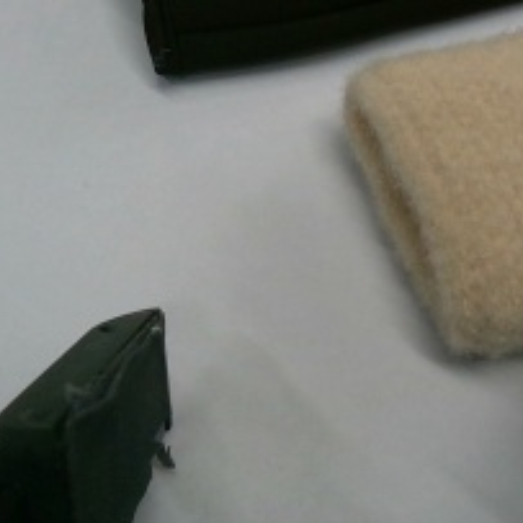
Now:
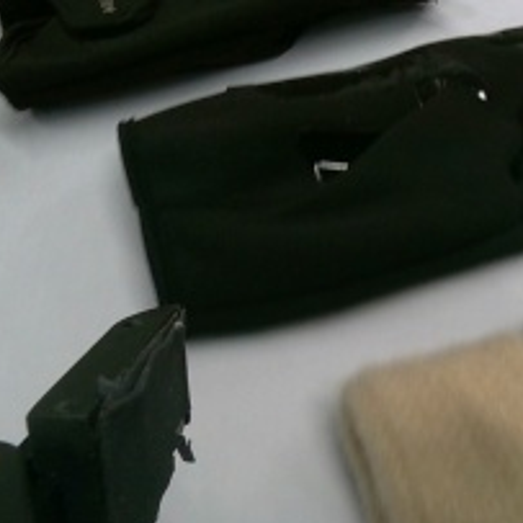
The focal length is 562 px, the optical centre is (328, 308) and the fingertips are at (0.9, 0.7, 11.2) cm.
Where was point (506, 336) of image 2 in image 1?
[522, 32]
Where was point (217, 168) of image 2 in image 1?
out of view
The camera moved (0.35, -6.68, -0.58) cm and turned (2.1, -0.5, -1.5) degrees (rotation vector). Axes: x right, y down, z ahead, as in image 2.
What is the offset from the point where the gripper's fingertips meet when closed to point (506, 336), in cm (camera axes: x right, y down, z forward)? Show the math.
In image 1: (522, 32)
Lens distortion: small
Without the rotation = (522, 32) rotated by (-2.1, 0.5, 1.5) degrees = (531, 61)
Parallax in y = 61 - 336 = -275 px
Pixels from centre = 61 - 308 = -247 px
Depth = (focal length × move down - pixels from centre × move ahead) / parallax = (562 × (-6.68) - (-247) × (-0.58)) / (-275) = (-3754.16 - 143.26) / (-275) = -3897.42 / (-275) = 14.2 cm
Right of the camera = (x - centre x) × depth / focal length = (506 - 328) × 14.2 / 562 = 4.5 cm
Down from the camera = (y - centre y) × depth / focal length = (336 - 308) × 14.2 / 562 = 0.7 cm
From the fingertips = (right, down, depth) - fingertips = (4.5, 0.7, 14.2) - (0.9, 0.7, 11.2) = (3.6, 0.0, 3.0) cm
Between the fingers? no
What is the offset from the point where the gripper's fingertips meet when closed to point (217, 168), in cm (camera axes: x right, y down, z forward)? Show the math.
In image 1: out of view, so can't triangulate
Depth by eye ≈ 16.8 cm
Right of the camera = (x - centre x) × depth / focal length = (217 - 328) × 16.8 / 562 = -3.3 cm
Down from the camera = (y - centre y) × depth / focal length = (168 - 308) × 16.8 / 562 = -4.2 cm
From the fingertips = (right, down, depth) - fingertips = (-3.3, -4.2, 16.8) - (0.9, 0.7, 11.2) = (-4.2, -4.9, 5.6) cm
Between the fingers? no
